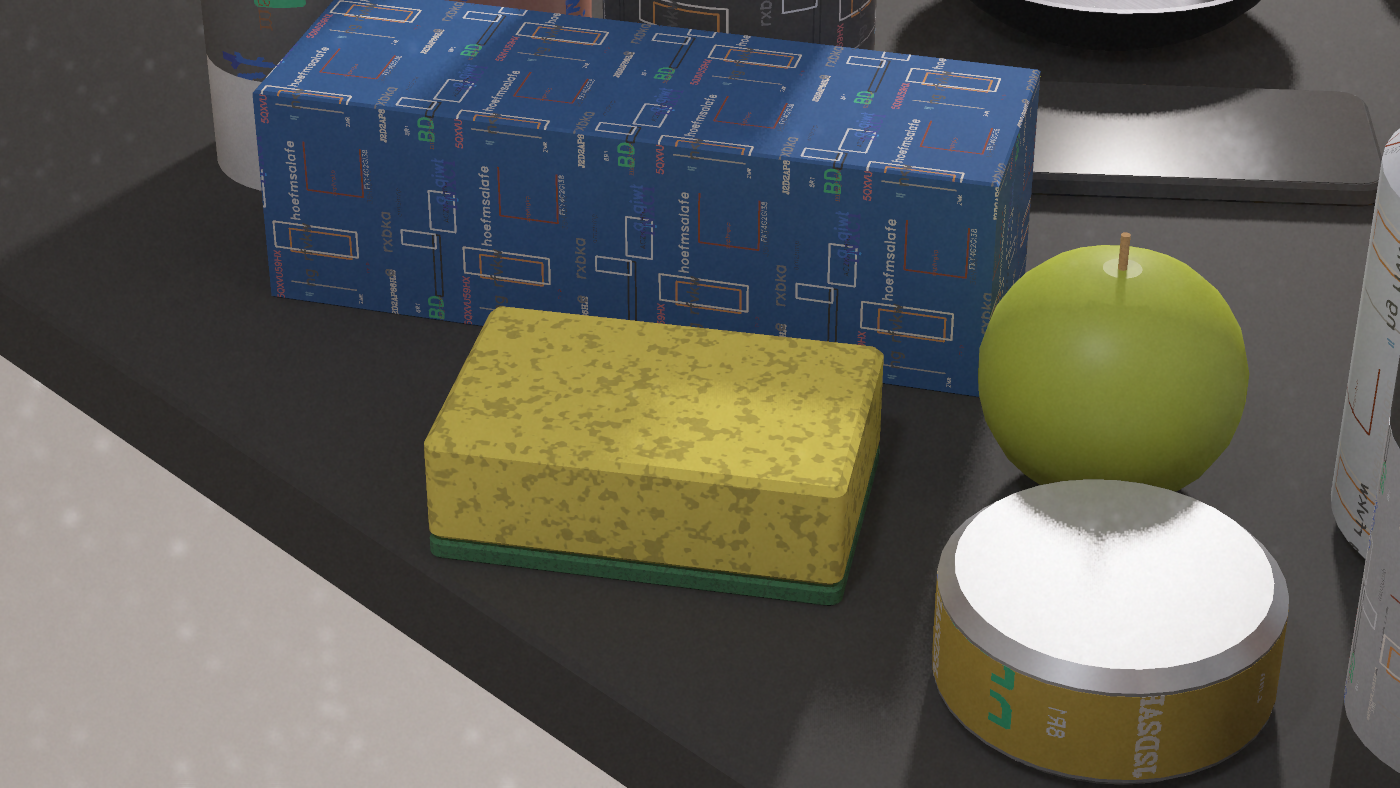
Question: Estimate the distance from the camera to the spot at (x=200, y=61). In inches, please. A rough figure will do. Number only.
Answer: 39

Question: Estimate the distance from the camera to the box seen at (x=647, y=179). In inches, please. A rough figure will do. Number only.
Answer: 31

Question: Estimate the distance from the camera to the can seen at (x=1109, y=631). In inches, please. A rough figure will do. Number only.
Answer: 26

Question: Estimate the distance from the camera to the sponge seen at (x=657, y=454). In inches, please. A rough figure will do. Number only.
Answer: 28

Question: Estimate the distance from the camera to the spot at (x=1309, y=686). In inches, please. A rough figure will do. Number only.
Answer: 27

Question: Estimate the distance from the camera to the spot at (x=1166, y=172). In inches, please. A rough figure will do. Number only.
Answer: 36

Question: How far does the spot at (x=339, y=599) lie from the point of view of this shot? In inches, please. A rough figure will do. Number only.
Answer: 79

